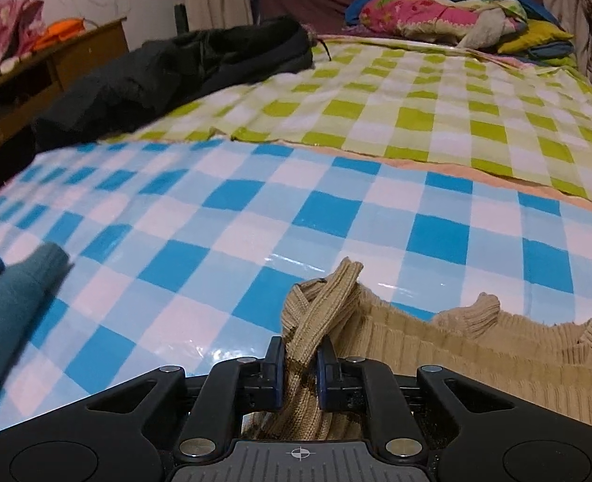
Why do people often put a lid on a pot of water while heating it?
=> A lid traps the heat so the water boils sooner.
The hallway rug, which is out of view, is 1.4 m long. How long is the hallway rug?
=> The hallway rug is 1.4 m long.
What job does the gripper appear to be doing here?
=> Handling a garment or cloth
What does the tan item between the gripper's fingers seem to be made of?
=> Ribbed, knit-like fabric
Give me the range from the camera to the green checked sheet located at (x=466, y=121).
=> 46.2 cm.
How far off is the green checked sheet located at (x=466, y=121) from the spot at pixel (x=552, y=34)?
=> Approximately 122.7 cm.
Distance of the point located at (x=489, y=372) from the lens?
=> Estimated at 17.4 cm.
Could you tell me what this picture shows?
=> A black gripper holds a bunched-up piece of tan ribbed fabric over a surface covered with blue and white checked cloth, with a green checked cloth and other fabric items behind it.
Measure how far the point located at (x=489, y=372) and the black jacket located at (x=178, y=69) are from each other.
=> Somewhere around 70.2 cm.
